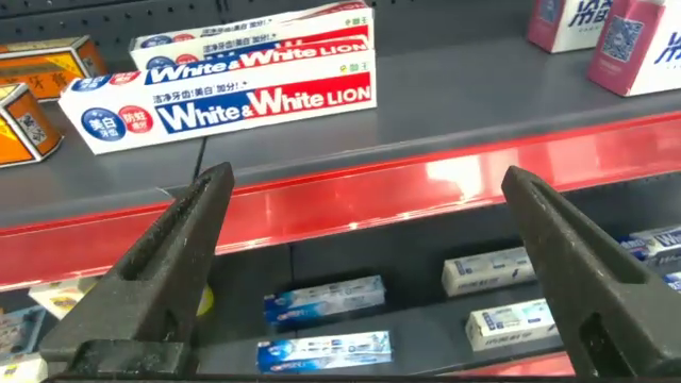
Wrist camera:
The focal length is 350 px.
Q1. Estimate the white-red-blue boxes's real width, not how big it looks in the image. Give it in mm. A rough figure will do. Answer in a sentence.
A1. I'd estimate 50 mm.

Q2. What is the real-world size of the white-red-blue boxes at its longest? Give it in mm. A rough figure will do. Tell me briefly.
A2. around 210 mm

Q3. What's the camera's distance to the white-red-blue boxes? Give it in mm. A rough figure will do. Tell me briefly.
A3. Roughly 244 mm from the viewpoint.

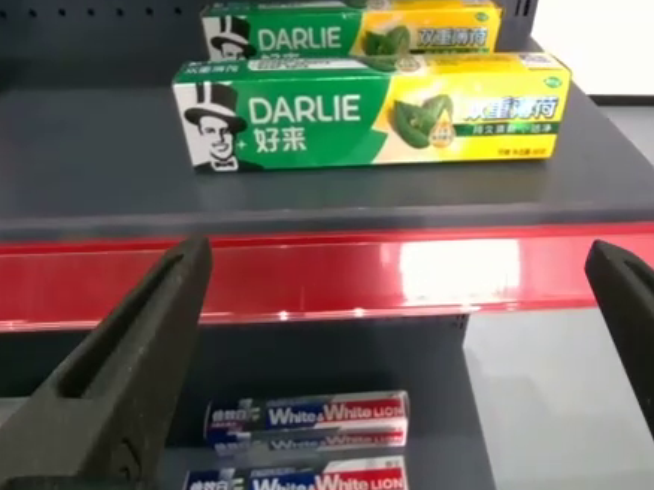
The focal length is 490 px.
Q4. Estimate the green box's real width, not how big it looks in the image. Give it in mm. A rough figure will do. Answer in a sentence.
A4. I'd estimate 47 mm.

Q5. What is the real-world size of the green box at its longest? Give it in mm. A rough figure will do. Tell me briefly.
A5. around 189 mm

Q6. What's the camera's distance to the green box? Give it in mm. A rough figure will do. Tell me briefly.
A6. Roughly 237 mm from the viewpoint.

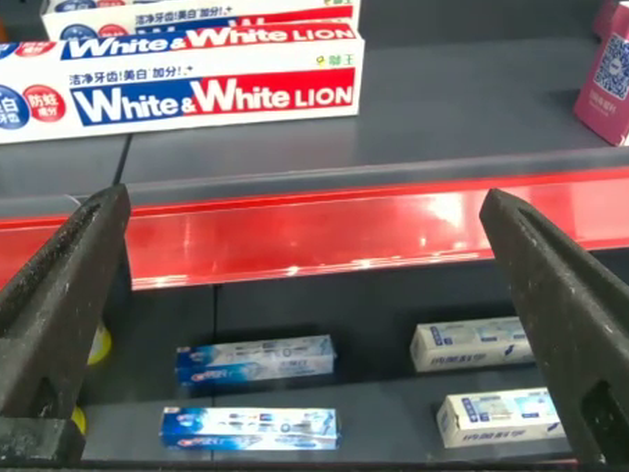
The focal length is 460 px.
Q7. Estimate the blue-and-white boxes's real width, not how big it looks in the image. Give it in mm. A rough figure will do. Answer in a sentence.
A7. I'd estimate 49 mm.

Q8. What is the real-world size of the blue-and-white boxes at its longest? Give it in mm. A rough figure will do. Tell me briefly.
A8. around 205 mm

Q9. What's the camera's distance to the blue-and-white boxes? Give it in mm. A rough figure will do. Tell me briefly.
A9. Roughly 586 mm from the viewpoint.

